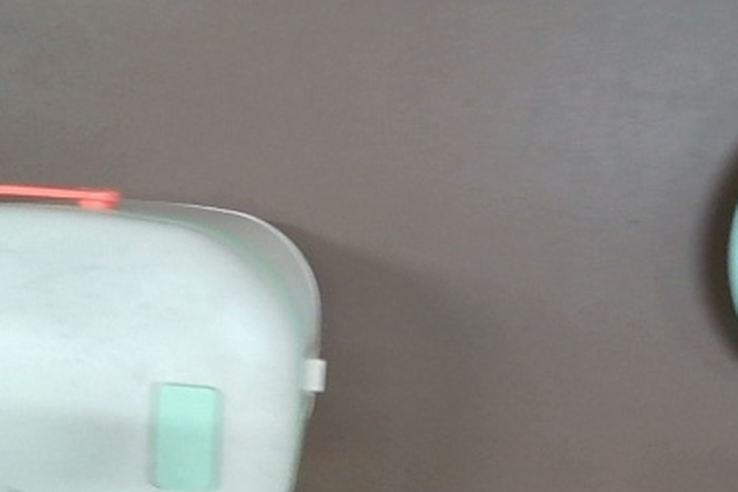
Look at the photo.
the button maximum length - 4 cm
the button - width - 3 cm
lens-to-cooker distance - 29 cm
